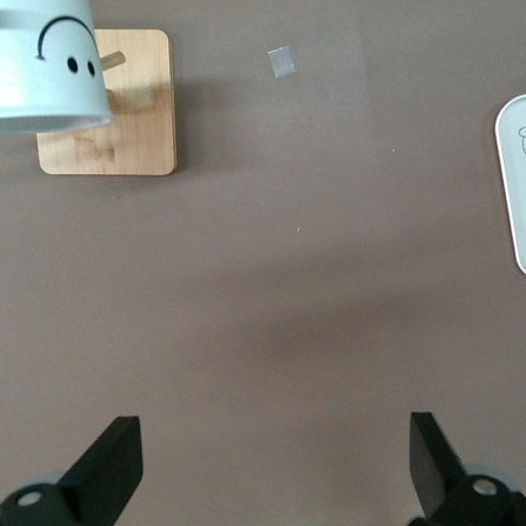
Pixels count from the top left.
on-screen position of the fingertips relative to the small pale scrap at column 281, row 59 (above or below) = below
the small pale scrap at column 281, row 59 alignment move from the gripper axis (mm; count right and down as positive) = -19, -247
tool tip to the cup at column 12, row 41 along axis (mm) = 88
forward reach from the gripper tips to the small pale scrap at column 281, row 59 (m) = 0.367
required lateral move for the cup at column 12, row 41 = left
